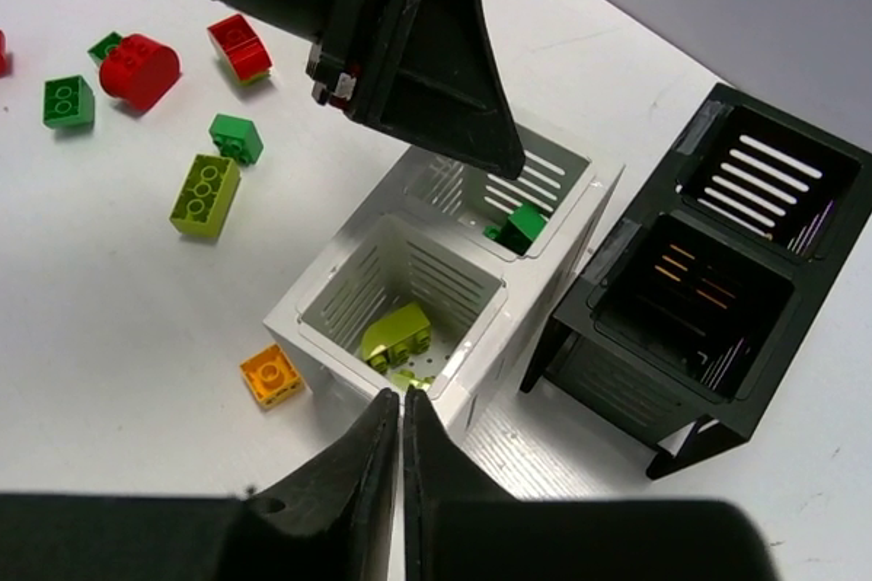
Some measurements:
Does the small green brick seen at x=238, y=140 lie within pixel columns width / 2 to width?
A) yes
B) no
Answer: B)
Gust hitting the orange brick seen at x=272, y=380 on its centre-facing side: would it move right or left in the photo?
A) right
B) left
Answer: B)
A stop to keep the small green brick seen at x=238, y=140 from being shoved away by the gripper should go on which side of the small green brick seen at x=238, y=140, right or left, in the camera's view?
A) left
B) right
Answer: A)
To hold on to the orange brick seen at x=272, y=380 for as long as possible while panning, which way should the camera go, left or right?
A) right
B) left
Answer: B)
